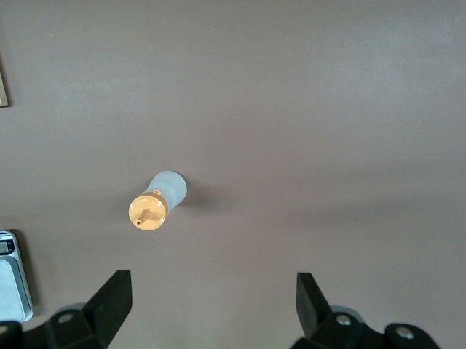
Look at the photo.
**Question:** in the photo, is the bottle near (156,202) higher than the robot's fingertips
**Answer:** yes

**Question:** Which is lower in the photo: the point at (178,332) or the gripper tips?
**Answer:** the point at (178,332)

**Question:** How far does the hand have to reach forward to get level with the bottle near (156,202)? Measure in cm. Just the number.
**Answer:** 23.6

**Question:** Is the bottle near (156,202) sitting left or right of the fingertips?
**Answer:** left

